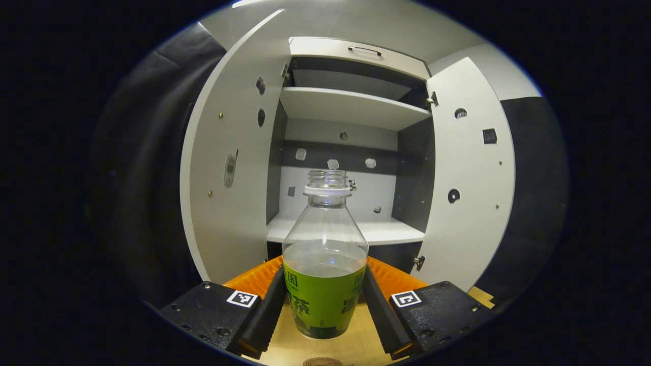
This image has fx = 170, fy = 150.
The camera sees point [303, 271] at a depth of 9 centimeters.
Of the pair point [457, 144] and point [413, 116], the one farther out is point [413, 116].
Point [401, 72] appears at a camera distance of 37 centimeters.
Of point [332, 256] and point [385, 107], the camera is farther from point [385, 107].
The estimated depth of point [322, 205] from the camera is 10 centimeters.
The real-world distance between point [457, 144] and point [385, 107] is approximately 25 centimeters.
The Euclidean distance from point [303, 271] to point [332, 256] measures 2 centimeters.
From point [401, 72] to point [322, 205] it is 58 centimeters.
